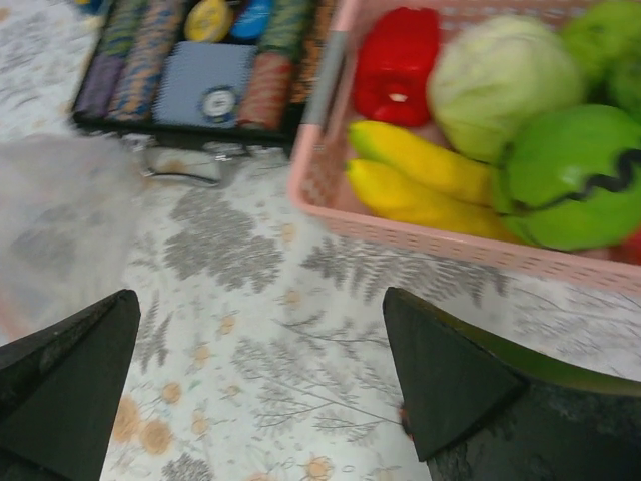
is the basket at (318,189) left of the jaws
no
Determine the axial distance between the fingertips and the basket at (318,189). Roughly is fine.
17 cm
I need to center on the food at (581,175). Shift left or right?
right
